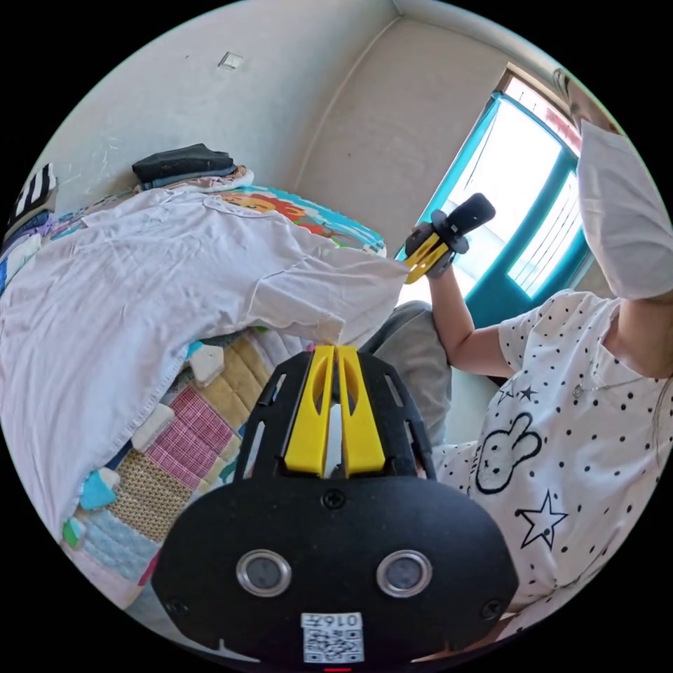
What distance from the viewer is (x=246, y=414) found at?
209 mm

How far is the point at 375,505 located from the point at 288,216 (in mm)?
661

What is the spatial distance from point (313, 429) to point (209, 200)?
67.1 centimetres

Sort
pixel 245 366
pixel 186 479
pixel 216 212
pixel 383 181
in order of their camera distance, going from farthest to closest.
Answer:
pixel 383 181 > pixel 216 212 > pixel 245 366 > pixel 186 479

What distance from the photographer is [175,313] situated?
0.169 metres

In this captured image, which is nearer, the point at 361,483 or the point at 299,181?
the point at 361,483

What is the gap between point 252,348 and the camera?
22.4 centimetres

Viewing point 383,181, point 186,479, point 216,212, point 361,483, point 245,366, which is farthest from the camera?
point 383,181

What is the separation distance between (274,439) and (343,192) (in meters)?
1.872

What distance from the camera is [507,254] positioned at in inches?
48.38

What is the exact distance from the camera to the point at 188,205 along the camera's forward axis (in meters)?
0.353

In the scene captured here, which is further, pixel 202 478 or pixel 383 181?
pixel 383 181

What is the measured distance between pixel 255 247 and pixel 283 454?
350 mm

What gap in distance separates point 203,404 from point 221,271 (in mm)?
177

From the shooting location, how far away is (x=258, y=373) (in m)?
0.229

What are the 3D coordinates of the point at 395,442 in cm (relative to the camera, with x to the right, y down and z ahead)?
(2.0, 3.7, 6.6)

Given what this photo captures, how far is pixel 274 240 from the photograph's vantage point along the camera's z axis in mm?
339

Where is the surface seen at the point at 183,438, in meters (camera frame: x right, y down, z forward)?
(-0.151, 0.093, 0.141)

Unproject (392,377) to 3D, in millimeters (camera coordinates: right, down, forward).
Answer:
(26, 17, 95)

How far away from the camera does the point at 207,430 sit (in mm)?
164

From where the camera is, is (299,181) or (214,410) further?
(299,181)

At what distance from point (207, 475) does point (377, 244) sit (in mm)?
748

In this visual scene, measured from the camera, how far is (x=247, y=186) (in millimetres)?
689
